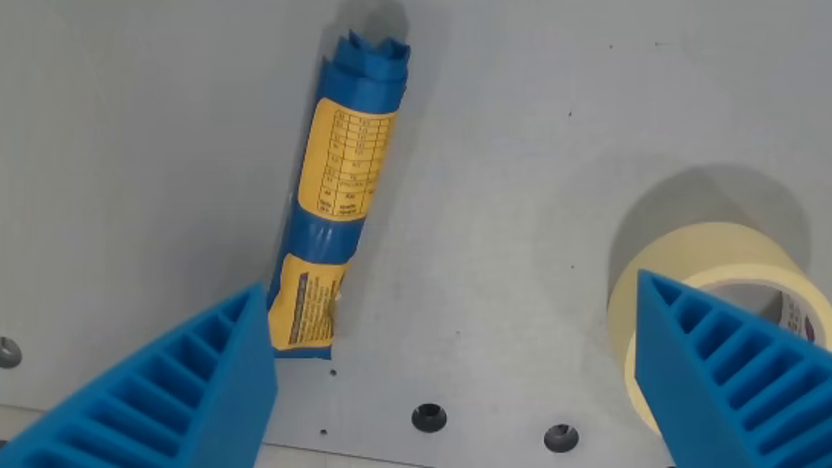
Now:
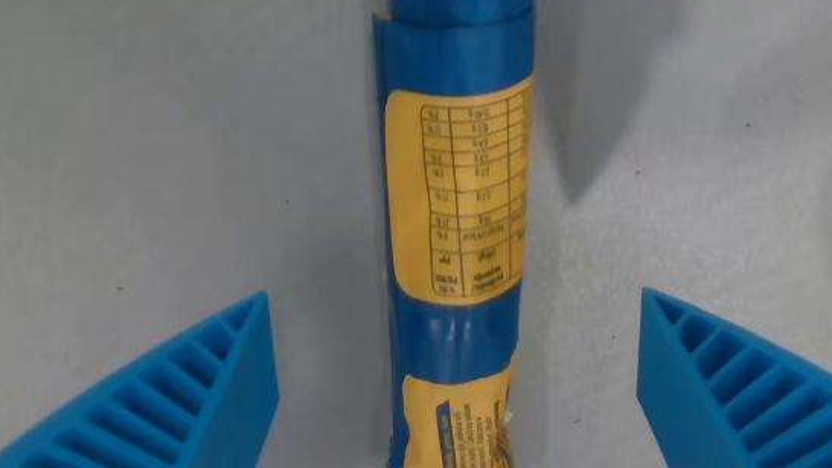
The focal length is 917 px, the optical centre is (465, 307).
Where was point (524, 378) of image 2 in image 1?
[354, 278]
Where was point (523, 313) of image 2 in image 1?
[362, 237]
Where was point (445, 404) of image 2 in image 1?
[306, 274]
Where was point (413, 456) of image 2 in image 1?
[279, 301]
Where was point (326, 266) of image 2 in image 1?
[257, 182]
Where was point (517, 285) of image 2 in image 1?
[362, 219]
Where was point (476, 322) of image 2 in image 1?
[334, 231]
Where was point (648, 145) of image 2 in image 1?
[452, 167]
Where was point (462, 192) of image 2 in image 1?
[345, 159]
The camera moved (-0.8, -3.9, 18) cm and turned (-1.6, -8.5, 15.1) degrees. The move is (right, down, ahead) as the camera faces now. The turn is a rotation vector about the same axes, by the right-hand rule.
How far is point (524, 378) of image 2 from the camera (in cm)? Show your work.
Same point in image 1: (354, 278)
Lens distortion: small
With the camera's turn undone = (354, 278) rotated by (1.6, 8.5, -15.1) degrees = (482, 265)
Parallax in y = 265 − 378 = -113 px
Pixels from centre = 265 − 307 = -42 px
Depth = (focal length × move down − pixels from centre × move ahead) / parallax = (917 × (-3.9) − (-42) × 18) / (-113) = (-3576.3 − (-756)) / (-113) = -2820.3 / (-113) = 25.0 cm
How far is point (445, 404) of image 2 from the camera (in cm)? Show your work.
Same point in image 1: (306, 274)
Lens distortion: small
With the camera's turn undone = (306, 274) rotated by (1.6, 8.5, -15.1) degrees = (436, 274)
Parallax in y = 274 − 404 = -130 px
Pixels from centre = 274 − 307 = -33 px
Depth = (focal length × move down − pixels from centre × move ahead) / parallax = (917 × (-3.9) − (-33) × 18) / (-130) = (-3576.3 − (-594)) / (-130) = -2982.3 / (-130) = 22.9 cm
